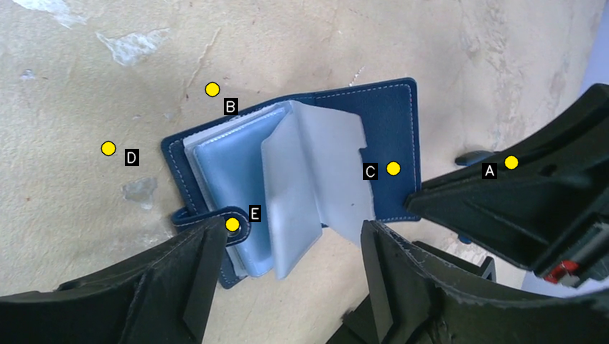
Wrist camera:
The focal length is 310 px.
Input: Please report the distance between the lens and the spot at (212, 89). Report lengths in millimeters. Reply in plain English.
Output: From the lens, the spot at (212, 89) is about 171 mm away.
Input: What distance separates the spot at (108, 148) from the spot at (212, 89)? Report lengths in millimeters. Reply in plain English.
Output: The 3D distance between the spot at (108, 148) and the spot at (212, 89) comes to 60 mm.
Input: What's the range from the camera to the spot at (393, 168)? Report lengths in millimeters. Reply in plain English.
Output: Measured from the camera, the spot at (393, 168) is 198 mm away.
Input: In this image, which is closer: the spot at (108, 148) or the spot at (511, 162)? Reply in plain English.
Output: Out of the spot at (108, 148) and the spot at (511, 162), closest to the camera is the spot at (108, 148).
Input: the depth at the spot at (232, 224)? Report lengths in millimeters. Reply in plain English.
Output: Along the camera's viewing axis, the spot at (232, 224) is 162 mm out.
